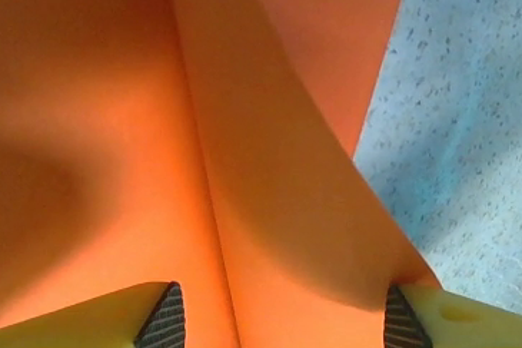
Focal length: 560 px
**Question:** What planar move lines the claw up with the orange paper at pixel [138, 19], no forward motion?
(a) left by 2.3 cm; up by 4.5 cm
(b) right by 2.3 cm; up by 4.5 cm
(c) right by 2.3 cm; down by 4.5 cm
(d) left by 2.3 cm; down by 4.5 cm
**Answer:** (a) left by 2.3 cm; up by 4.5 cm

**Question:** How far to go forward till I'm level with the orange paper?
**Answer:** 1.7 cm

